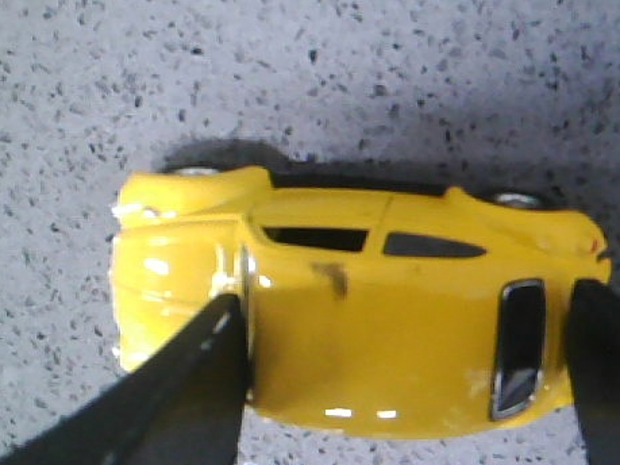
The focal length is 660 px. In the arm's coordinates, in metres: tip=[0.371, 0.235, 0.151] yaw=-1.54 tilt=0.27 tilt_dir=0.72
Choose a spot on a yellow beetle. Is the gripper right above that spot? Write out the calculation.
Yellow beetle: at (404, 312)
Where the gripper would land: (419, 338)
Gap right in the image ~ -0.001 m
Gap up in the image ~ 0.007 m
Image right, in the arm's axes = (cos(yaw), sin(yaw)) = (cos(-1.54), sin(-1.54)) = (0.031, -1.000)
Image up, in the arm's axes = (-sin(yaw), cos(yaw)) = (1.000, 0.031)
Move = gap right * image right + gap up * image up = -0.001 * (0.031, -1.000) + 0.007 * (1.000, 0.031) = (0.007, 0.001) m
Goal = tip + move = (0.371, 0.235) + (0.007, 0.001) = (0.378, 0.236) m
Length of the move = sqrt(0.007**2 + 0.001**2) = 0.007 m
Lined up (within 0.02 m)? 0.007 < 0.02, so yes
